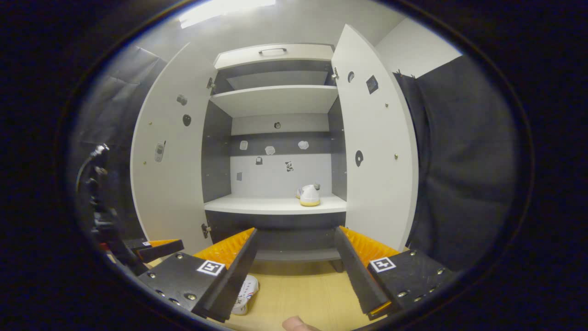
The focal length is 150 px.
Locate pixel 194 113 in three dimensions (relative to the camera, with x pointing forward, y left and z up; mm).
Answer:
(348, 316, 198)

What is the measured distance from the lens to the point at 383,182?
0.222 metres

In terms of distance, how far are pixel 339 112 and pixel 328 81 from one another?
0.228 meters

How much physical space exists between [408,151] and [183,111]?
513 millimetres

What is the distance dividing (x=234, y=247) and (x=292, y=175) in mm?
620

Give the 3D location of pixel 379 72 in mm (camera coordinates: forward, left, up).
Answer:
(175, -152, 198)

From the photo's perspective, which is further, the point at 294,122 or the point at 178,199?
the point at 294,122

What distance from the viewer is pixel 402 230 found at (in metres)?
0.151

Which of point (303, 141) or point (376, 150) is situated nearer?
point (376, 150)

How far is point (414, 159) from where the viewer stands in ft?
0.487

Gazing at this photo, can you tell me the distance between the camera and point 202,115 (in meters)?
0.401

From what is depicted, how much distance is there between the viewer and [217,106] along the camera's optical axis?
1.726 ft

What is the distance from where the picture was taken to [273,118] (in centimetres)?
71.5

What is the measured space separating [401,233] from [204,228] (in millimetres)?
537

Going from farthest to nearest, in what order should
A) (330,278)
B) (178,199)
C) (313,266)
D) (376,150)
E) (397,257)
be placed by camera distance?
(313,266), (330,278), (178,199), (376,150), (397,257)

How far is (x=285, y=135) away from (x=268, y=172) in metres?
0.228

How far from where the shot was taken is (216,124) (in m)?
0.535

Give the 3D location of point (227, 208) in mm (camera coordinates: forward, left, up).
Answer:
(422, 216, -145)

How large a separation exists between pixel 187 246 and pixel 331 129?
0.786 metres

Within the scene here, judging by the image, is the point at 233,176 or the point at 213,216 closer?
the point at 213,216

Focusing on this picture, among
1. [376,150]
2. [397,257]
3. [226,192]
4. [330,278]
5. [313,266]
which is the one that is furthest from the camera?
[226,192]

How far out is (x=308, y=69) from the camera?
51.5 cm

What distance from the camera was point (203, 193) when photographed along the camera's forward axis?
0.449m
